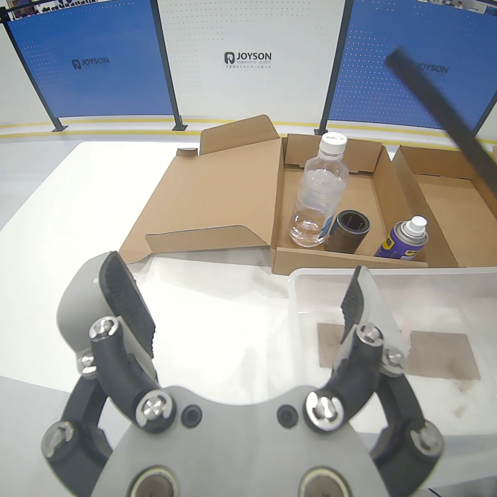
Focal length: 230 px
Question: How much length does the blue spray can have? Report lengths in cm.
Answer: 6.4 centimeters

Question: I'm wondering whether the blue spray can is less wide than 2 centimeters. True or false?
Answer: False

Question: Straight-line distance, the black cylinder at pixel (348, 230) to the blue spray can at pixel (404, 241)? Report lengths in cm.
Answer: 7.0 centimeters

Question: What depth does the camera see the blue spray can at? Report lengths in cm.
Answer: 28.8 centimeters

